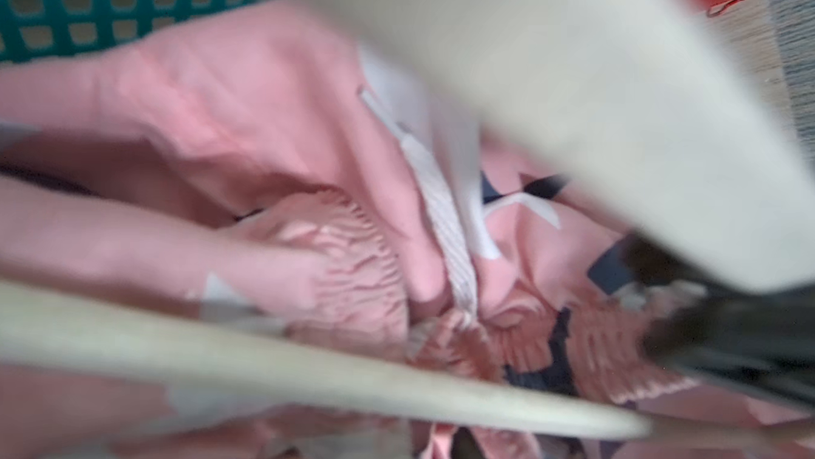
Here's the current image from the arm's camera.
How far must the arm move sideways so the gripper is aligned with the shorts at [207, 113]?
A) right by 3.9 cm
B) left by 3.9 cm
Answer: B)
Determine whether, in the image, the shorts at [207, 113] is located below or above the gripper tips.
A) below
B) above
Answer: B)
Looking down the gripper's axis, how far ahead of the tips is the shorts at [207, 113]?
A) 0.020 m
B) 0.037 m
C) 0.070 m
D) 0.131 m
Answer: A)
